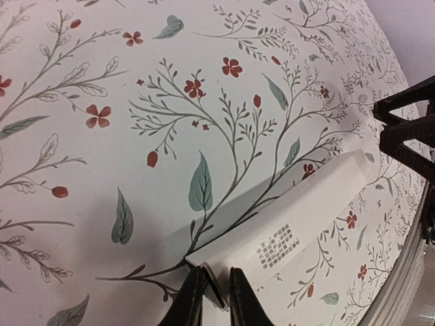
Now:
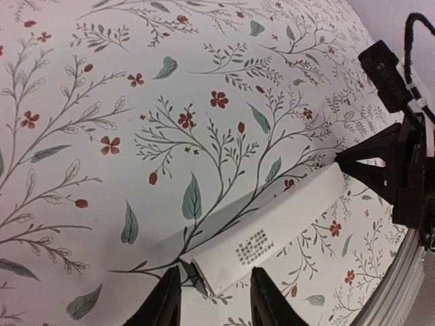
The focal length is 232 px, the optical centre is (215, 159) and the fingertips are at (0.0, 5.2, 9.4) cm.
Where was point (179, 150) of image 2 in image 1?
[185, 124]
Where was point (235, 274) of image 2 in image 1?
[255, 279]
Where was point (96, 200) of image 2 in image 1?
[79, 188]
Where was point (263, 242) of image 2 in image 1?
[288, 239]
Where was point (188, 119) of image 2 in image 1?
[196, 87]
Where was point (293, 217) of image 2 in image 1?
[319, 208]
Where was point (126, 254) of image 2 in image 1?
[119, 257]
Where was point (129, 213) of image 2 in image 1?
[121, 204]
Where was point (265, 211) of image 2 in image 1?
[289, 202]
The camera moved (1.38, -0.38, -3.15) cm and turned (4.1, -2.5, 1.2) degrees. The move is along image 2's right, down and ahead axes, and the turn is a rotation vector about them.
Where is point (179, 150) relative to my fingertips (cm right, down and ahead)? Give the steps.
Match in image 1: (185, 124)
Lens distortion: small
Corrected for the turn = (185, 124) rotated by (-4.1, 2.5, -1.2) degrees = (195, 141)
Shift in x = 195 - 179 = 16 px
Pixels from centre = 195 - 215 = -20 px
Depth = (focal length * move right - pixels from centre * move ahead) / shift = (232 * 1.38 - (-20) * (-3.15)) / 16 = (320.16 - 63) / 16 = 257.16 / 16 = 16.1 cm
Right of the camera = (x - centre x) * depth / focal length = (179 - 215) * 16.1 / 232 = -2.5 cm
Down from the camera = (y - centre y) * depth / focal length = (150 - 159) * 16.1 / 232 = -0.6 cm
From the fingertips = (right, down, depth) - fingertips = (-2.5, -0.6, 16.1) - (0.0, 5.2, 9.4) = (-2.5, -5.8, 6.7) cm
Is that point where the fingertips would close? no
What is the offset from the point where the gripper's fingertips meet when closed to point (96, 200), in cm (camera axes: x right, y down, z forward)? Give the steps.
Match in image 1: (79, 188)
Lens distortion: too large to triangulate
Depth by eye ≈ 12.9 cm
Right of the camera ≈ -7.3 cm
Down from the camera ≈ 2.5 cm
From the fingertips = (right, down, depth) - fingertips = (-7.3, 2.5, 12.9) - (0.0, 5.2, 9.4) = (-7.3, -2.7, 3.5) cm
Is that point where the fingertips would close? no
